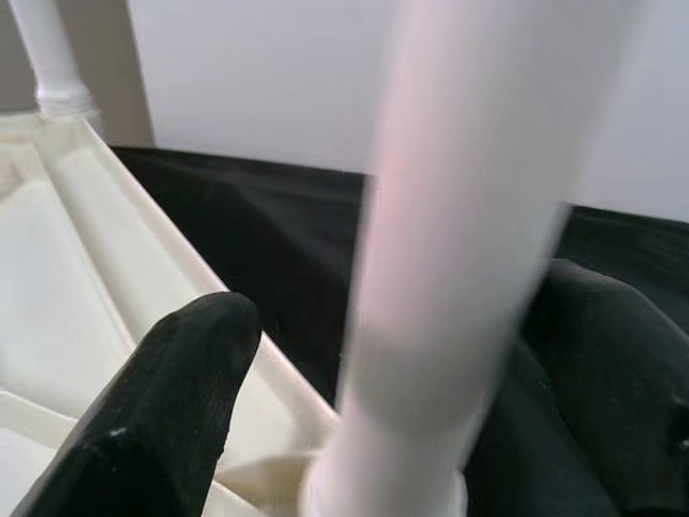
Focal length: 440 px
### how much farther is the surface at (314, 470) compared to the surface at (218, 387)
47 millimeters.

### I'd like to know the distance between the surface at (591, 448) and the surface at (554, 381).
12 millimeters.

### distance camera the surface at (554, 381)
80 millimeters.

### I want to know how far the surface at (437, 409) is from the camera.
86 millimeters.

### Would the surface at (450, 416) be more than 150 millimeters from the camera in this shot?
Nope.

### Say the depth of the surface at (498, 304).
75 millimeters.

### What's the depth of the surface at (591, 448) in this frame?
70 millimeters.

